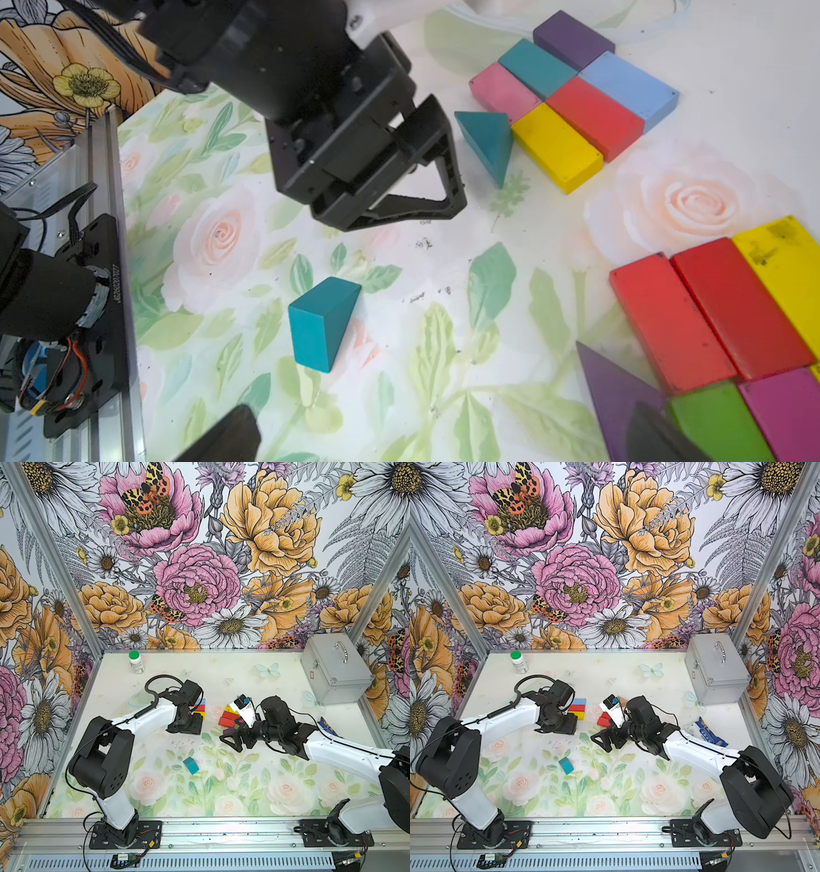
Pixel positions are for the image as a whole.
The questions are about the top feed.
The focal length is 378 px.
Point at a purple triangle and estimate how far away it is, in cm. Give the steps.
Pixel: (613, 393)
Endpoints: (597, 416), (664, 395)
Apparent size = sqrt((664 - 597)**2 + (416 - 395)**2) = 70 px
Physical size ~ 2.9 cm
Depth = focal length * physical size / apparent size = 378 * 2.9 / 70 = 15.7 cm
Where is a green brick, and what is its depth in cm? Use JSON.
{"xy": [727, 436], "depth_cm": 15.8}
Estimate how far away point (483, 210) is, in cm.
26.0
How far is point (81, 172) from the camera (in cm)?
47.0
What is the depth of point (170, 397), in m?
0.279
